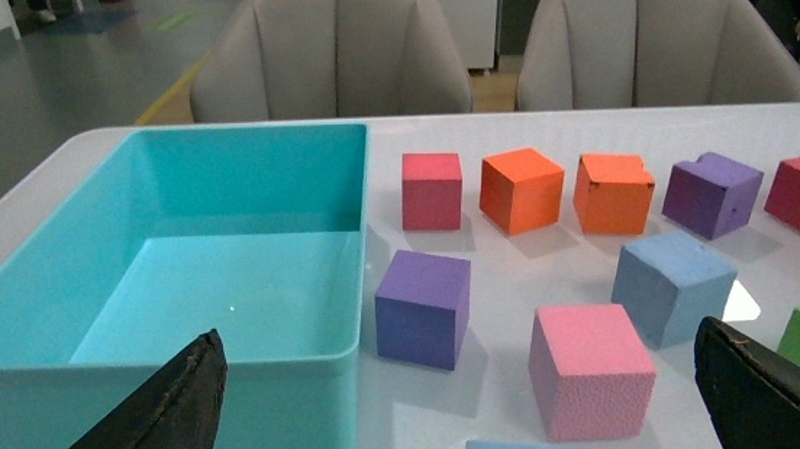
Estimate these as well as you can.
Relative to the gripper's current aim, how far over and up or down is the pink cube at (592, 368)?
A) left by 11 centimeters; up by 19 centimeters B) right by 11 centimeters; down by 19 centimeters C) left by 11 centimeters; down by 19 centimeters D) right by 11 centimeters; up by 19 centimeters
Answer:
B)
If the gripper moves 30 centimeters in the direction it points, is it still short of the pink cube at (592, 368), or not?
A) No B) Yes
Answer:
A)
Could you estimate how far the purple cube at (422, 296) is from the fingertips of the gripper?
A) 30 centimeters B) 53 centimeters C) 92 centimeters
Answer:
A)
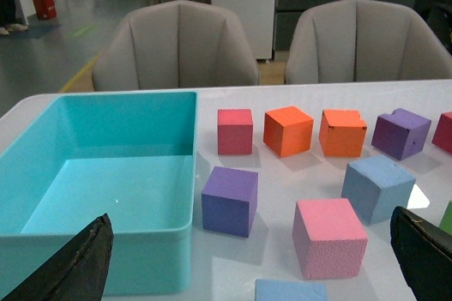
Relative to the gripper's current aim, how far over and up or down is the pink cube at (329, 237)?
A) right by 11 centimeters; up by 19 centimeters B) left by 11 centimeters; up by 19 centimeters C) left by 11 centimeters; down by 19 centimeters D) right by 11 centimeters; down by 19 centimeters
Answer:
D)
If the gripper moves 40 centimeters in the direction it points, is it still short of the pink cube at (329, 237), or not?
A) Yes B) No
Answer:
B)
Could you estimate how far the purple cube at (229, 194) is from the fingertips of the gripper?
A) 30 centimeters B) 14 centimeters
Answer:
A)
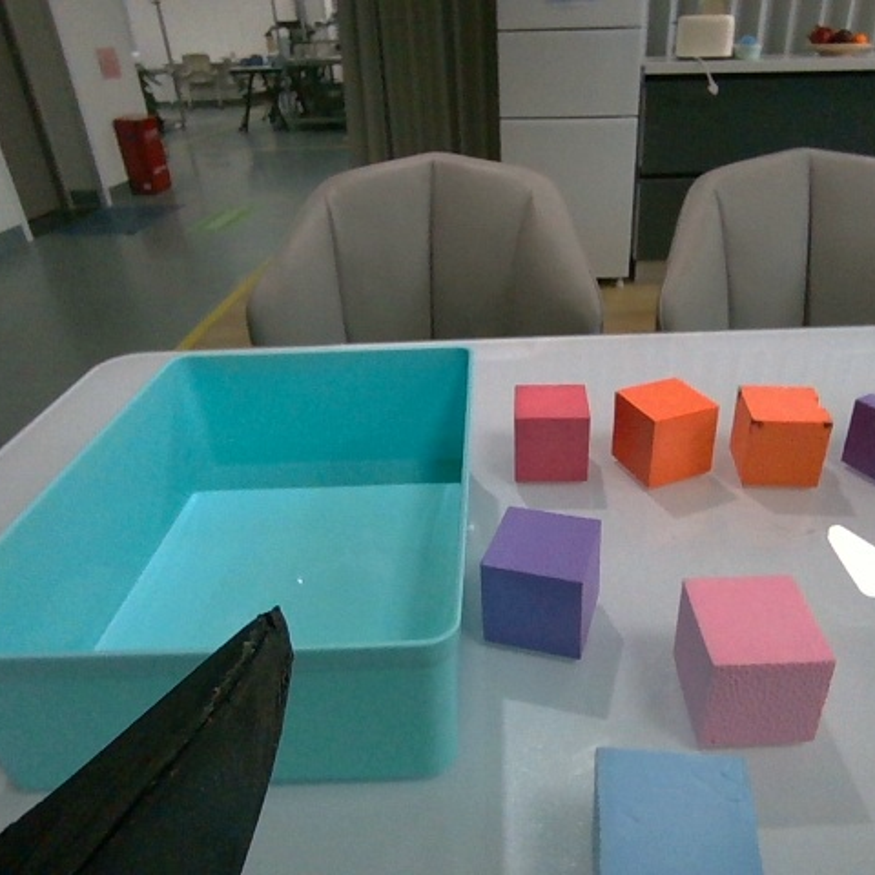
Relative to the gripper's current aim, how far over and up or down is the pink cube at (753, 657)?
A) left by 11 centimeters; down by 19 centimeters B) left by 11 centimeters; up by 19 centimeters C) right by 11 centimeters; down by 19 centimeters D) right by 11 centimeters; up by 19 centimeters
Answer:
C)
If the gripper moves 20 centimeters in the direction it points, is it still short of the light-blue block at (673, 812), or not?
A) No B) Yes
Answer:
A)
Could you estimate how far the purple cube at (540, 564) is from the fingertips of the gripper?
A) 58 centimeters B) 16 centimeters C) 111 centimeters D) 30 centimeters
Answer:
D)
